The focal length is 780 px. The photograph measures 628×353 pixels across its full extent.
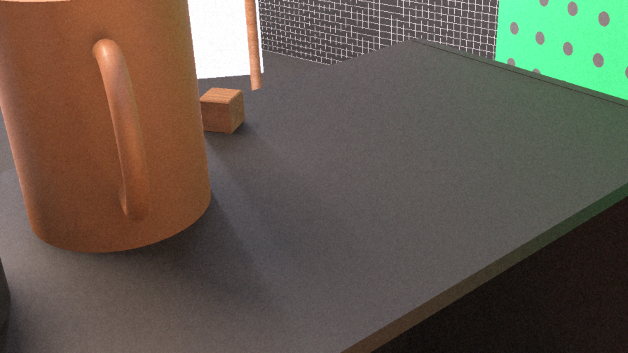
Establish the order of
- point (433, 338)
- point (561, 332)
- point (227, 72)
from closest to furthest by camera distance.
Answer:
point (561, 332), point (433, 338), point (227, 72)

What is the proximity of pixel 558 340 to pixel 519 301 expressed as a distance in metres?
0.039

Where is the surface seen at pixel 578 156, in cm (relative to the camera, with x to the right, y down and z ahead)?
(13.9, -1.1, 41.2)

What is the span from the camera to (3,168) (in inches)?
109.06

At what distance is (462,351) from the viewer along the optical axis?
66.6cm

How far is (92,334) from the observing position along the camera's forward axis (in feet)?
0.980

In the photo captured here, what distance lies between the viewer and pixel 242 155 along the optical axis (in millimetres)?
430

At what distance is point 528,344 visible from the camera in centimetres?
59.9

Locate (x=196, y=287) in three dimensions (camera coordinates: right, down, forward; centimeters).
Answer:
(-4.9, 4.6, 32.3)

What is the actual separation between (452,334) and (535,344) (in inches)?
3.57

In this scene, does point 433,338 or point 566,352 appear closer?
point 566,352

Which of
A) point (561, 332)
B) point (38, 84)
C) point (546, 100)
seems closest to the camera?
point (38, 84)

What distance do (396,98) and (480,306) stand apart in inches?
8.72

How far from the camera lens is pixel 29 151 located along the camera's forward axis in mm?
333

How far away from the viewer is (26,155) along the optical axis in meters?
0.336

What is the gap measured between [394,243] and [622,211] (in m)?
0.216

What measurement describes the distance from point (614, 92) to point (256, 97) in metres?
0.376

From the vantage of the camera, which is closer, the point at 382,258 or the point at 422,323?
the point at 382,258

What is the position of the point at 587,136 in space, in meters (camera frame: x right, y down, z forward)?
(0.151, -0.022, 0.432)

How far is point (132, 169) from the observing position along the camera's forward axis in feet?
0.966

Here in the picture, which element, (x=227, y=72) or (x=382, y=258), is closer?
(x=382, y=258)

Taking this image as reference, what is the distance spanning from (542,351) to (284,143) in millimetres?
284

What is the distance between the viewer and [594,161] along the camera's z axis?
1.332 ft
